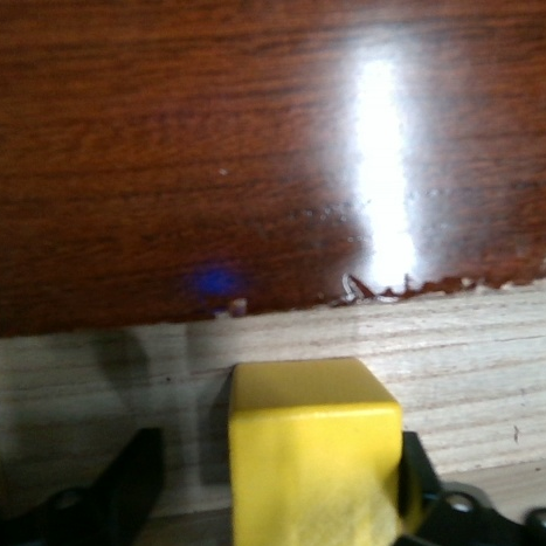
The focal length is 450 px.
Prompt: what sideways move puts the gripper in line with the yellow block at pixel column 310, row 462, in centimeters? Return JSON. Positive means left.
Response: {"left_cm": -1.0}

